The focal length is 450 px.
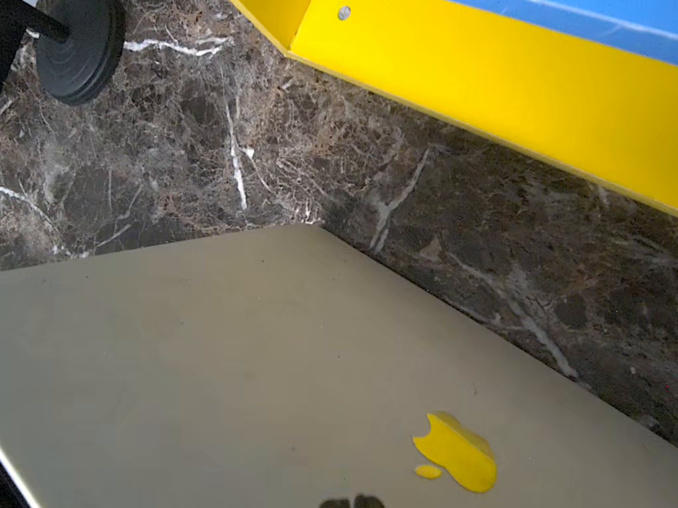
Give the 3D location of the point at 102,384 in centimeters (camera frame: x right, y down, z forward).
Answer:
(-6.5, 3.4, 12.3)

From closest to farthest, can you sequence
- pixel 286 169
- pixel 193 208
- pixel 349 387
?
pixel 349 387, pixel 286 169, pixel 193 208

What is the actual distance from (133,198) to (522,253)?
1.058ft

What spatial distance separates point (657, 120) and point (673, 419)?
0.141 meters

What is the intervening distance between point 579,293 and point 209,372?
0.659 feet

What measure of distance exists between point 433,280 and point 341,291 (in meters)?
0.075

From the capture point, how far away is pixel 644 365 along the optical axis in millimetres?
226

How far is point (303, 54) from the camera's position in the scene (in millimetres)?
323

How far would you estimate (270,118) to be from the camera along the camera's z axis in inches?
13.52

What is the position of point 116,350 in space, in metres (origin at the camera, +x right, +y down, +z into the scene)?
(-0.068, 0.028, 0.137)

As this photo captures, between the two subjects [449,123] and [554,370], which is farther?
[449,123]

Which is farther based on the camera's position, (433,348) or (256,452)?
(433,348)

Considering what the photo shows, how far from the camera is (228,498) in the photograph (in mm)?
104

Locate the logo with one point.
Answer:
[459, 462]

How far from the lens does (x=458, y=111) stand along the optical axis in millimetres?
271

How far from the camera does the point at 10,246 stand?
1.518ft

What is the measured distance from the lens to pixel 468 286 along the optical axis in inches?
10.52

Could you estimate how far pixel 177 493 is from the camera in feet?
0.333
